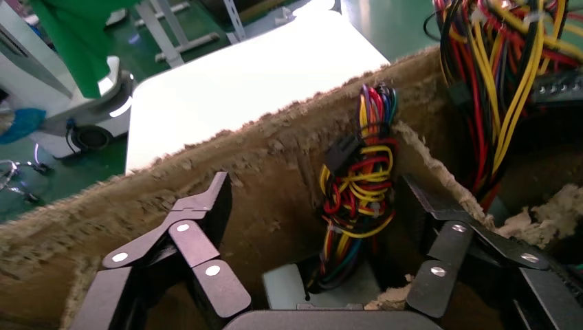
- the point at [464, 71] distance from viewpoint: 157 millimeters
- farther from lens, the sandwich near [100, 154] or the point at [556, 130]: Not found
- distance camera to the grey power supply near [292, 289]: 236 millimeters
